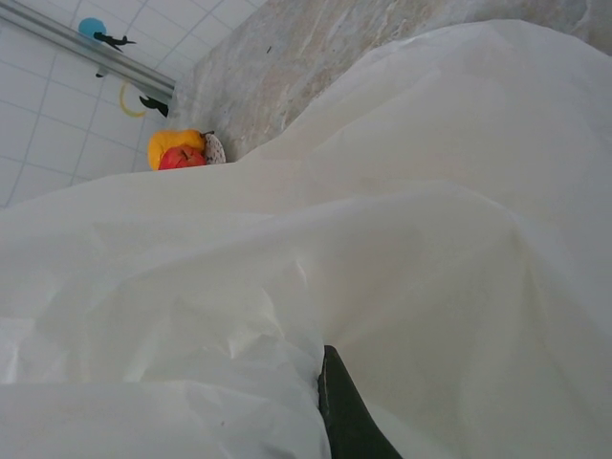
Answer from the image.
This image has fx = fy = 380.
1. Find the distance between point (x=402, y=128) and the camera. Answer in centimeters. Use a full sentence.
The camera sees point (x=402, y=128) at a depth of 24.7 centimeters.
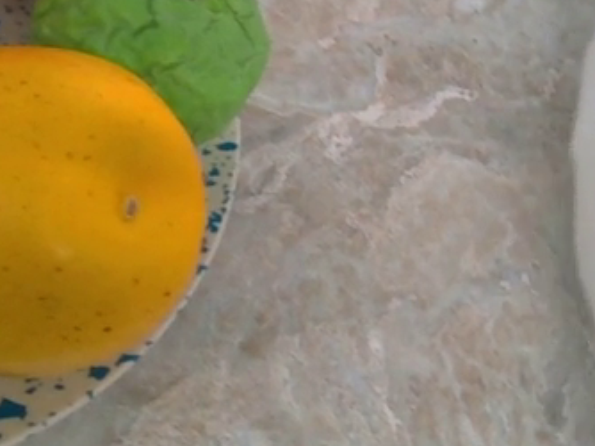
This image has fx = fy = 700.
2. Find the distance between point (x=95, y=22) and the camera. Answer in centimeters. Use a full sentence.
The camera sees point (x=95, y=22) at a depth of 18.2 centimeters.
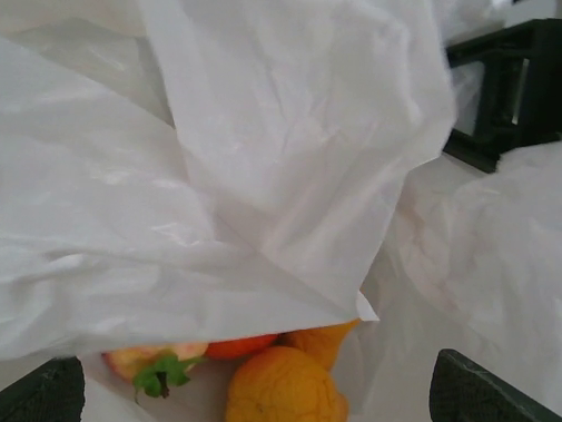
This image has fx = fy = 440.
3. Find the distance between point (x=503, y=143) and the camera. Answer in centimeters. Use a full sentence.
The camera sees point (x=503, y=143) at a depth of 20.5 centimeters.
